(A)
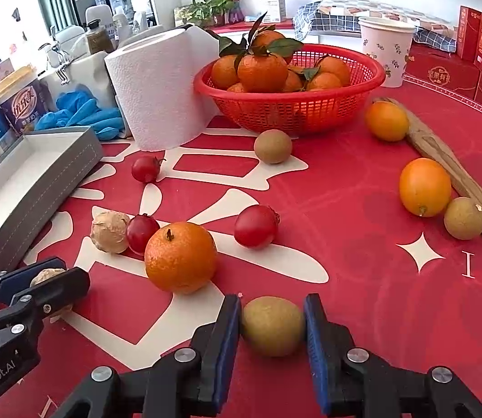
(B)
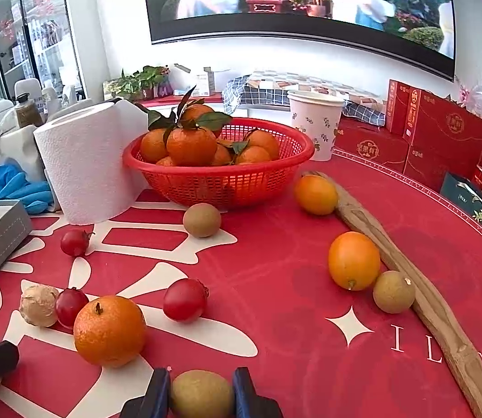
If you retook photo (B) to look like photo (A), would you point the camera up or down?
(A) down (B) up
(A) down
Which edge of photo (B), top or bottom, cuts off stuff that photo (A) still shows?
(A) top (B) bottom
(B) bottom
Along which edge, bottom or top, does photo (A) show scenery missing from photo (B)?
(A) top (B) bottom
(B) bottom
